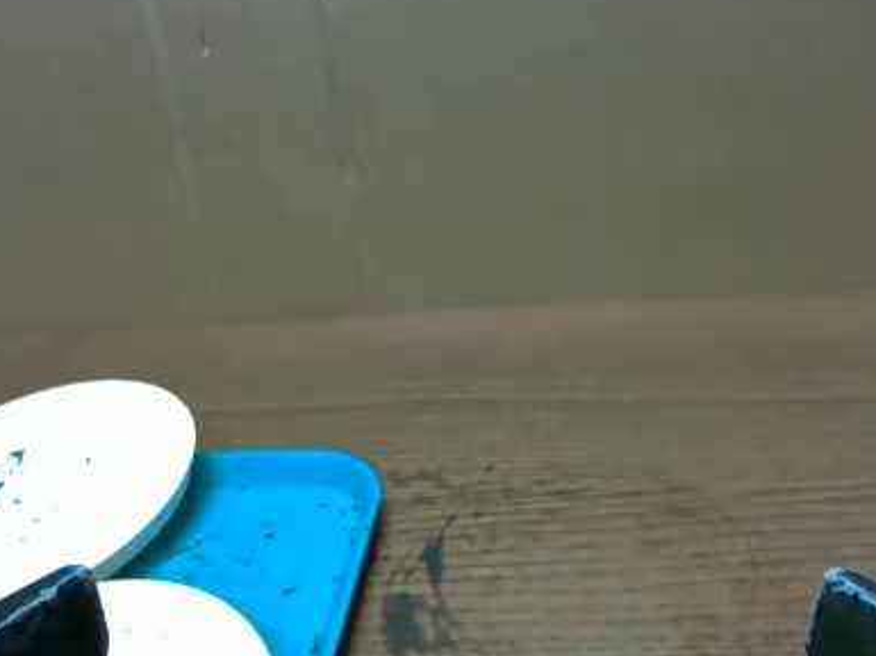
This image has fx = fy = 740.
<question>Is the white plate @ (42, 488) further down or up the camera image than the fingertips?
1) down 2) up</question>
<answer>2) up</answer>
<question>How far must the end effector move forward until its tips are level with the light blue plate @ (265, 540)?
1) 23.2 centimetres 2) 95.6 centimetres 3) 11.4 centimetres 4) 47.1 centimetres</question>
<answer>1) 23.2 centimetres</answer>
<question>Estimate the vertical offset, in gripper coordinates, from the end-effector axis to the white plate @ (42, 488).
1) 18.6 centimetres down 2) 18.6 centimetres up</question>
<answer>1) 18.6 centimetres down</answer>
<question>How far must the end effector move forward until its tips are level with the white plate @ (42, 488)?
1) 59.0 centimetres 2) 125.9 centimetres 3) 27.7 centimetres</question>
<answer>3) 27.7 centimetres</answer>
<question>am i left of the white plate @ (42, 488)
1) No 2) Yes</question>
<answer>1) No</answer>
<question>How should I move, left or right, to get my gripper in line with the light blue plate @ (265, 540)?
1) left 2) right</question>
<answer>1) left</answer>
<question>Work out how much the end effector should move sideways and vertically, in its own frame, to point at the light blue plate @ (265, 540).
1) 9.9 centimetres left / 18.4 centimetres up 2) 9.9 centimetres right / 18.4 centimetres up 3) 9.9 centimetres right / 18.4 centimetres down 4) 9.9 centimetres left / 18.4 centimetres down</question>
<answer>4) 9.9 centimetres left / 18.4 centimetres down</answer>
